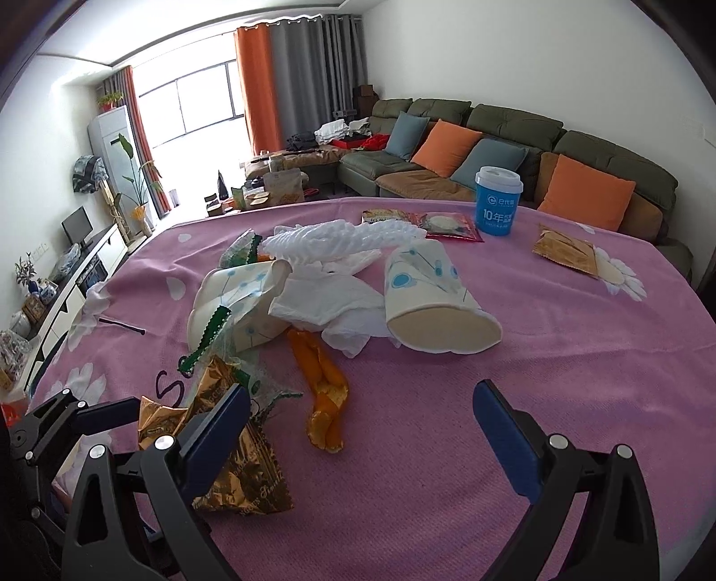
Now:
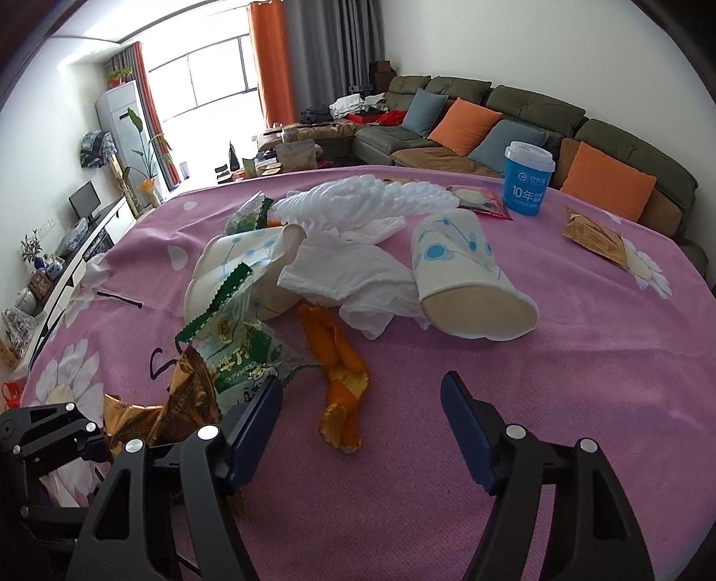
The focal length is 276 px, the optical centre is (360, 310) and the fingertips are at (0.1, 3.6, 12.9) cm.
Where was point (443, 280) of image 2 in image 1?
[405, 304]
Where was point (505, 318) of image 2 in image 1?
[469, 334]
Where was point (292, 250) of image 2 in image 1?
[281, 283]
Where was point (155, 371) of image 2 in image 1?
[161, 391]
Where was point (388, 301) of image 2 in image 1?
[363, 324]
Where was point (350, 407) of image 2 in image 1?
[332, 414]
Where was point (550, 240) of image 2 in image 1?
[519, 257]
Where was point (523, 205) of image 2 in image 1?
[494, 227]
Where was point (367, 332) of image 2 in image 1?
[346, 352]
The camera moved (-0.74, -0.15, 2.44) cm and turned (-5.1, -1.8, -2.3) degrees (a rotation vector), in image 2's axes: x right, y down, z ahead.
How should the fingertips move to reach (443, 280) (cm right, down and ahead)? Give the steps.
Match in image 1: (405, 304)
Lens distortion: too large to triangulate
Depth by eye ~ 11.5 cm
Right of the camera ~ 3.6 cm
Down from the camera ~ -1.3 cm
Offset = (right, down, depth) - fingertips = (3.6, -1.3, 11.5) - (0.1, 3.6, 12.9) = (3.5, -4.9, -1.4) cm
Between the fingers? no
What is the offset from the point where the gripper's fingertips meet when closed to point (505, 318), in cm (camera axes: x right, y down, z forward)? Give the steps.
Match in image 1: (469, 334)
Lens distortion: too large to triangulate
Depth by eye ~ 13.0 cm
Right of the camera ~ 7.6 cm
Down from the camera ~ 0.4 cm
Offset = (right, down, depth) - fingertips = (7.6, 0.4, 13.0) - (0.1, 3.6, 12.9) = (7.5, -3.2, 0.1) cm
Between the fingers? no
